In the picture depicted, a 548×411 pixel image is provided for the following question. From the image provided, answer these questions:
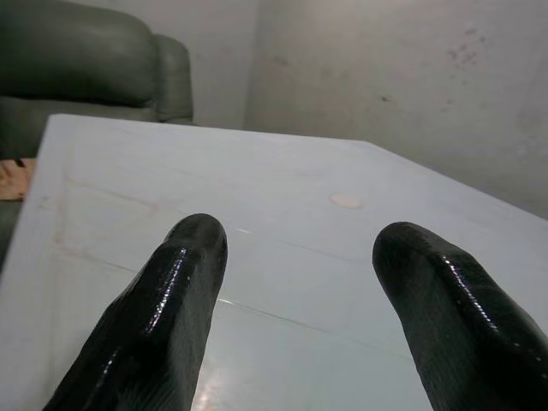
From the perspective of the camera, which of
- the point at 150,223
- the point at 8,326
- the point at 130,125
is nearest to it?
the point at 8,326

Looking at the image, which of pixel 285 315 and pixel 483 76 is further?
pixel 483 76

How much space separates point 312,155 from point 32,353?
2.195 feet

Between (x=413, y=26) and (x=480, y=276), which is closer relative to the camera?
(x=480, y=276)

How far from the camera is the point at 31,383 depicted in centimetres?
18.8

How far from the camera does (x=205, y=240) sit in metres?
0.086

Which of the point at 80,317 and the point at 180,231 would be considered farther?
the point at 80,317

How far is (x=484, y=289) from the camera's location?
6.6 cm

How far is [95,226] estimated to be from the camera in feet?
1.106

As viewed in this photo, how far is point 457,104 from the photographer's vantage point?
88.5 centimetres

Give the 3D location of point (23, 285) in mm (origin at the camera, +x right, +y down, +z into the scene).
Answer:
(-183, 60, 251)

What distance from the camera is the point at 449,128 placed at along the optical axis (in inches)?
35.55

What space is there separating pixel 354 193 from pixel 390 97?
0.602 metres

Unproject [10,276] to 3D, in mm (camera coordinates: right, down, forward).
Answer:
(-196, 54, 255)

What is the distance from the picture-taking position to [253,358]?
230mm

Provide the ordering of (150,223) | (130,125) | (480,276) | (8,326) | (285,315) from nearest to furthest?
(480,276), (8,326), (285,315), (150,223), (130,125)

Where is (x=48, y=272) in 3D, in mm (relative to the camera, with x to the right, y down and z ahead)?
(-177, 54, 267)

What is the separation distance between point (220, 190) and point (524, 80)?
0.777 m

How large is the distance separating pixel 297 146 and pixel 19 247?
2.038ft

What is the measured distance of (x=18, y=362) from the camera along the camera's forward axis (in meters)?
0.197

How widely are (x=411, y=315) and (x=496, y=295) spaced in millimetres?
23

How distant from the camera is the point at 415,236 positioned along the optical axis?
0.089 metres

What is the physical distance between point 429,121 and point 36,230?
924 mm
